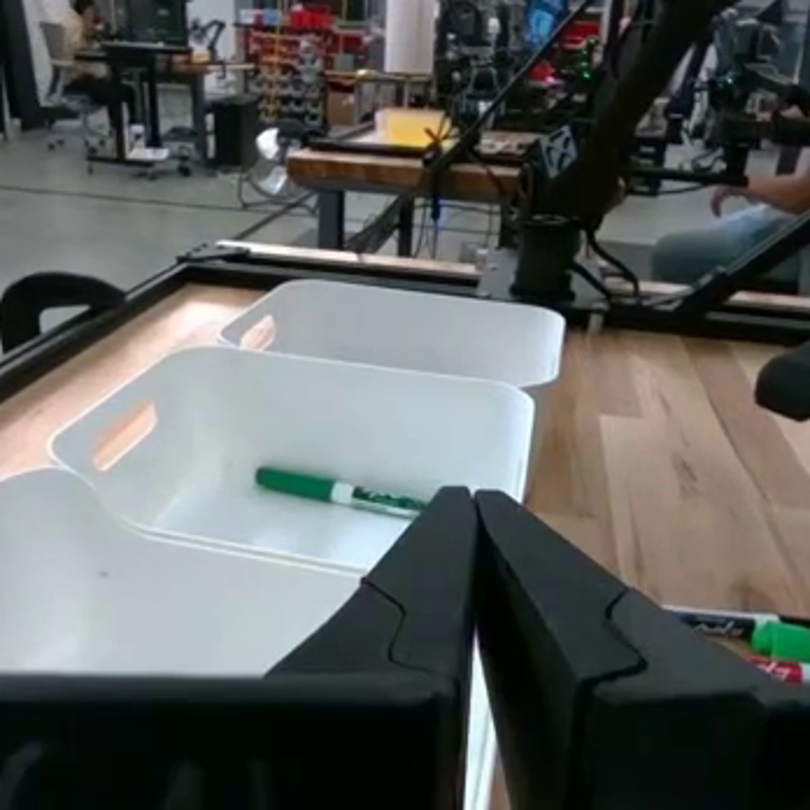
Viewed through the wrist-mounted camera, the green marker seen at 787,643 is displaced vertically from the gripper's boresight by 6 inches down.
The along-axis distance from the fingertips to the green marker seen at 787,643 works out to 7 inches.
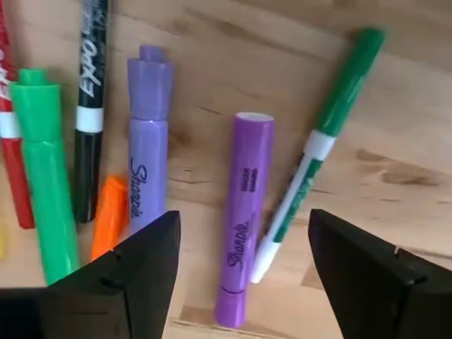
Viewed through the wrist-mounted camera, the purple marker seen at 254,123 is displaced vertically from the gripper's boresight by 1 inch up.
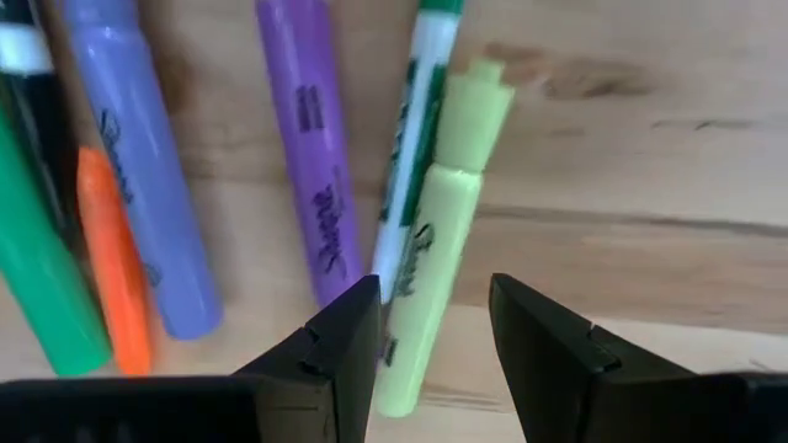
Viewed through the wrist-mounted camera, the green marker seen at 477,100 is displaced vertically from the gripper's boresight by 2 inches up.
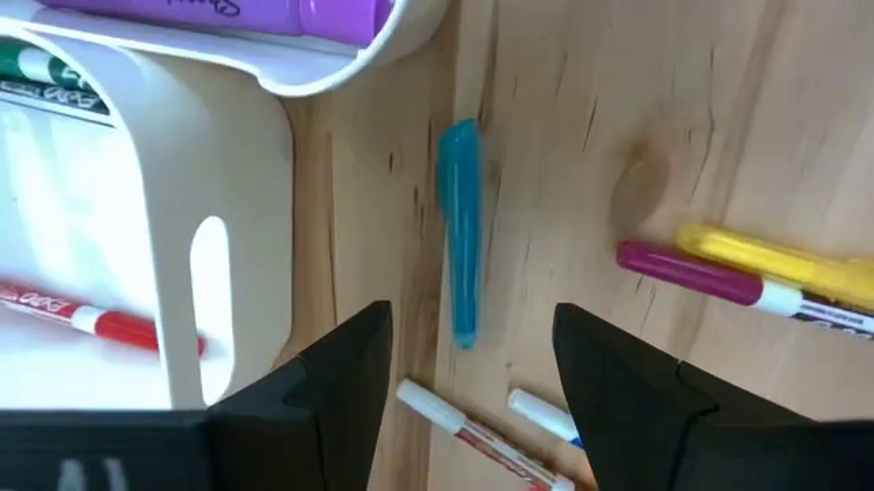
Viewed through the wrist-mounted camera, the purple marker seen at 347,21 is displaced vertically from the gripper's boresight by 3 inches up.
